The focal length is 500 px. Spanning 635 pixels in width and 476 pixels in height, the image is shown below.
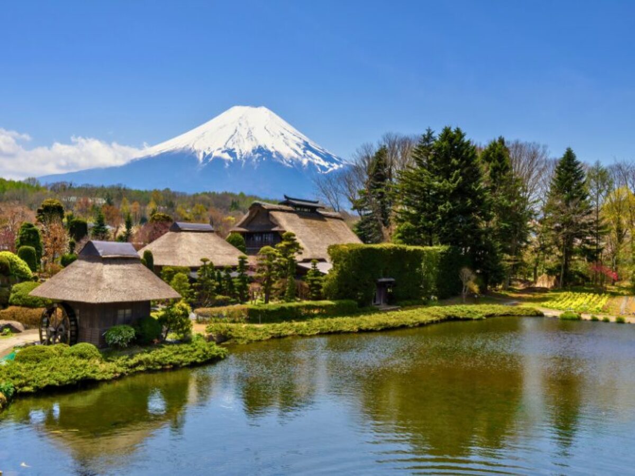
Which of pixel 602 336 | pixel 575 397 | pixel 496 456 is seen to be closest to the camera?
pixel 496 456

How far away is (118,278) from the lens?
21828 millimetres

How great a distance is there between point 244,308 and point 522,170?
4193 centimetres

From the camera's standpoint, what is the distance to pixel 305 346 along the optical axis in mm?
25219

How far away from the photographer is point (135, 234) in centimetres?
6831

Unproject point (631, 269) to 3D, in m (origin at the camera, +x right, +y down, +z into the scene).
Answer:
(29.15, 2.92, 46.38)

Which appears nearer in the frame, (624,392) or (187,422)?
(187,422)

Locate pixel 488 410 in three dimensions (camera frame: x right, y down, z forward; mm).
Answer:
(5529, 5581, 16188)

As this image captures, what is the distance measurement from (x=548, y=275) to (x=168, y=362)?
47414 mm

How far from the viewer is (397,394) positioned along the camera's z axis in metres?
17.6

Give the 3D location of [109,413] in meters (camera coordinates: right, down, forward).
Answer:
(-6.30, 5.32, 15.16)

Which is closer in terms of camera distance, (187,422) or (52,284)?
(187,422)

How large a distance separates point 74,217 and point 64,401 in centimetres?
6018

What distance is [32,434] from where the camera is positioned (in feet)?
43.7

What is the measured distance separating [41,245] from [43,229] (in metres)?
7.13

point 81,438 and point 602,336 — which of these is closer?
point 81,438

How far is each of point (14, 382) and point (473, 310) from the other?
30.3m

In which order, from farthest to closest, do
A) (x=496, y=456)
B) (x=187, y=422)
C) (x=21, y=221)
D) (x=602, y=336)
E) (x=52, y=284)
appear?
(x=21, y=221) > (x=602, y=336) > (x=52, y=284) > (x=187, y=422) > (x=496, y=456)

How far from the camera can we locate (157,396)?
16.8 metres

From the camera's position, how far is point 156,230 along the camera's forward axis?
58906 mm

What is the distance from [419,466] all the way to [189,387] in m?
9.32

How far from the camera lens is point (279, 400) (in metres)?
16.6

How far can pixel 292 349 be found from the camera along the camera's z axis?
24.3m
